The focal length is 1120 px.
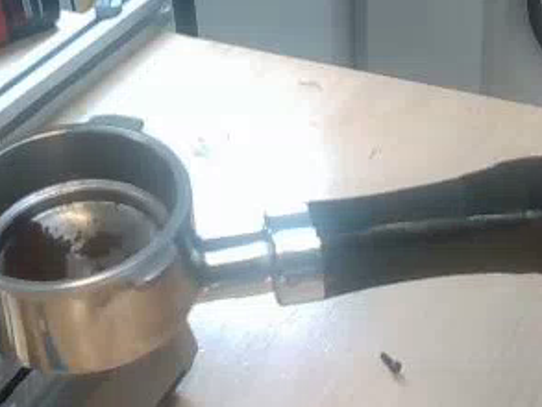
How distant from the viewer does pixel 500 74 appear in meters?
1.484

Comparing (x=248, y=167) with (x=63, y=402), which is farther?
(x=248, y=167)

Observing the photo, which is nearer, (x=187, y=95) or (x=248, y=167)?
(x=248, y=167)

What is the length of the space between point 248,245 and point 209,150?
0.399 metres

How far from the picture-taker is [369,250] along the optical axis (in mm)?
295

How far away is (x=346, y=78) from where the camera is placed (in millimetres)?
755

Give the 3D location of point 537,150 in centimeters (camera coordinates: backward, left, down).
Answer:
(-67.0, -16.0, -3.2)

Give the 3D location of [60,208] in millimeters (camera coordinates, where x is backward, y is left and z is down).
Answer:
(-321, 60, 1)

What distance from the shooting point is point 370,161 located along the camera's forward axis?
2.203 feet

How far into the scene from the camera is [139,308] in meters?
0.279

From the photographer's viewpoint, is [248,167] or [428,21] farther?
[428,21]

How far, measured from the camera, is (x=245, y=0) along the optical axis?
58.55 inches

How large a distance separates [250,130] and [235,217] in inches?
3.69

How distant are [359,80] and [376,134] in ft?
0.225

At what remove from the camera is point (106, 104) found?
742 mm

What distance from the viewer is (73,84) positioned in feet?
2.447

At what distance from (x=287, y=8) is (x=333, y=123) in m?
0.788
